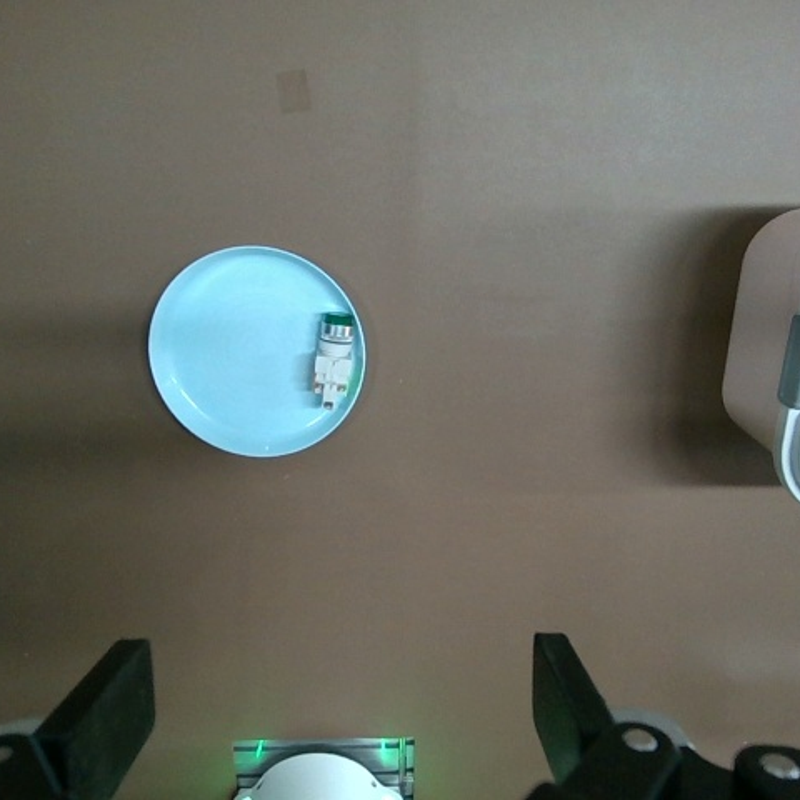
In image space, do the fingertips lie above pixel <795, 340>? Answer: no
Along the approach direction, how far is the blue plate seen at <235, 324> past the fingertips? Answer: about 40.5 centimetres
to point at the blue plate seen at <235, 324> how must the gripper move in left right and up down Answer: 12.1 centimetres left and 9.9 centimetres up
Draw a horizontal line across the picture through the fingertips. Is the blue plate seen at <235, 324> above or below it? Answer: above
